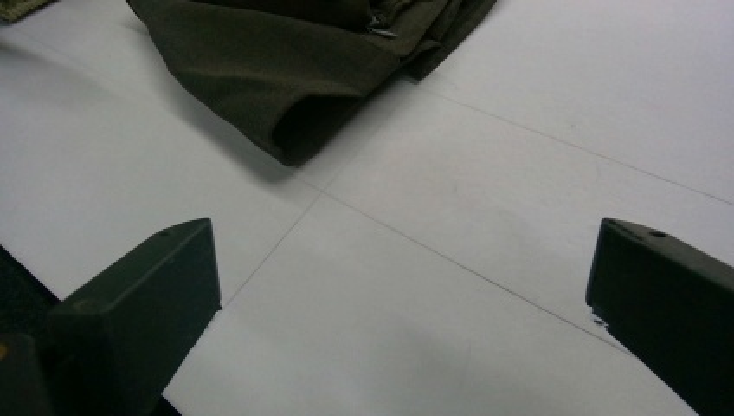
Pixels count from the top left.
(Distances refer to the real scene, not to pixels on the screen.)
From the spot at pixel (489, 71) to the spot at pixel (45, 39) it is 12.8 inches.
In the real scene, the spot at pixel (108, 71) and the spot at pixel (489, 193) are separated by 10.4 inches, point to point.
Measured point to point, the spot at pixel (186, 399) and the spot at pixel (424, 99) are 7.5 inches apart.
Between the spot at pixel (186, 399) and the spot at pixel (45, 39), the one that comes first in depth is the spot at pixel (186, 399).
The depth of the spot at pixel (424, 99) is 8.8 inches.
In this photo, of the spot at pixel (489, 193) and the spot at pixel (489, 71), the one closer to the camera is the spot at pixel (489, 193).
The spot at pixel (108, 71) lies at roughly 10.1 inches from the camera.
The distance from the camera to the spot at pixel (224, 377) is 5.8 inches.
